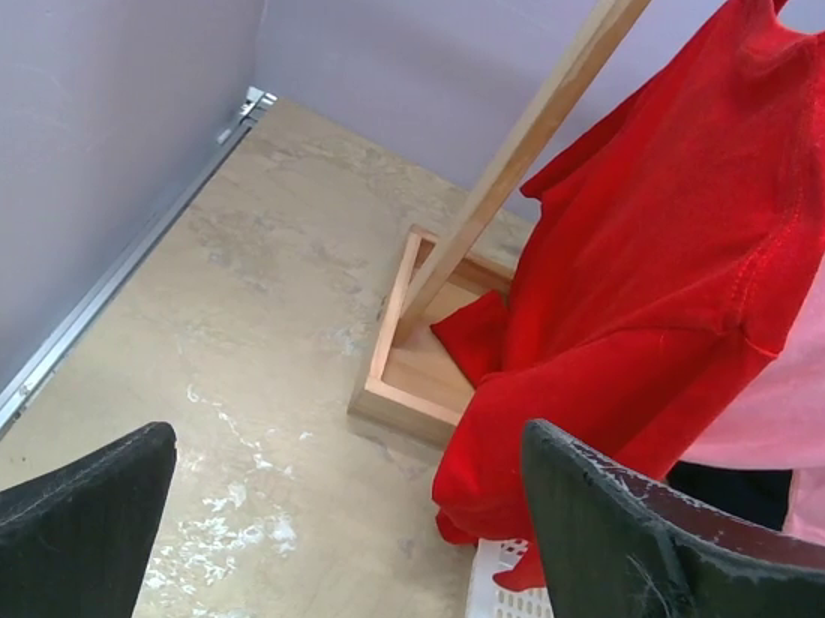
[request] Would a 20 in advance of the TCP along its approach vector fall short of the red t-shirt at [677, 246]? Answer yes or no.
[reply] no
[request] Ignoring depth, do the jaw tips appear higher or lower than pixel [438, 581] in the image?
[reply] In the image, the jaw tips appear higher than pixel [438, 581].
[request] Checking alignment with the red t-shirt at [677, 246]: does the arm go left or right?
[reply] Hmm, right.
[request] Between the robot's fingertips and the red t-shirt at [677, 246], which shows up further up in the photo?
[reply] The red t-shirt at [677, 246] is further up in the photo.
